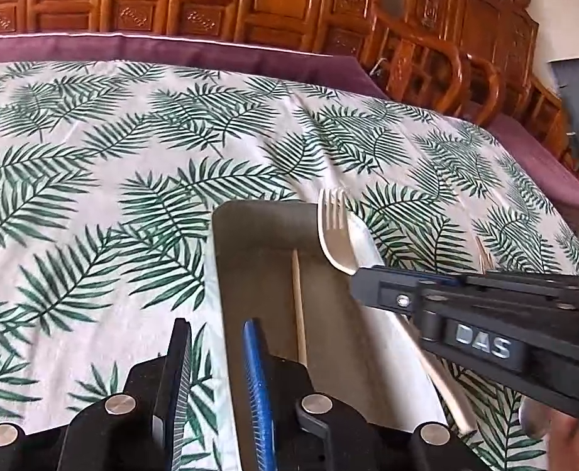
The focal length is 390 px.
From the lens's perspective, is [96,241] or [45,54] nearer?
[96,241]

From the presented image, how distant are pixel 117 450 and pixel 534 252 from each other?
551 mm

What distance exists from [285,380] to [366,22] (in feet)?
4.409

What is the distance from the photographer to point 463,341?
0.329ft

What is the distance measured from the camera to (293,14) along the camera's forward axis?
111.7cm

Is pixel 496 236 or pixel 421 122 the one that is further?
pixel 421 122

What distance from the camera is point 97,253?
0.273 metres

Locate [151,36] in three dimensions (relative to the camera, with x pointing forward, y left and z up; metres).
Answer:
(0.991, 0.390, 0.599)

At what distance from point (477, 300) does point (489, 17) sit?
1.619 metres

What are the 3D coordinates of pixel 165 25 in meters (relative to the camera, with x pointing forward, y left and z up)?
(1.047, 0.368, 0.669)

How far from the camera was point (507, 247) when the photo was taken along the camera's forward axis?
0.447m

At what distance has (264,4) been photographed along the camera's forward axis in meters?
1.083

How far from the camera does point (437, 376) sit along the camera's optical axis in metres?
0.209

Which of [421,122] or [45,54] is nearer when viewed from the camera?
[421,122]

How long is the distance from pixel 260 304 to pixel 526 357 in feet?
0.694

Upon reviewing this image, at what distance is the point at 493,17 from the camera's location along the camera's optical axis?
1233mm

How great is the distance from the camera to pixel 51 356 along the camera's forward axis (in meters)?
0.203
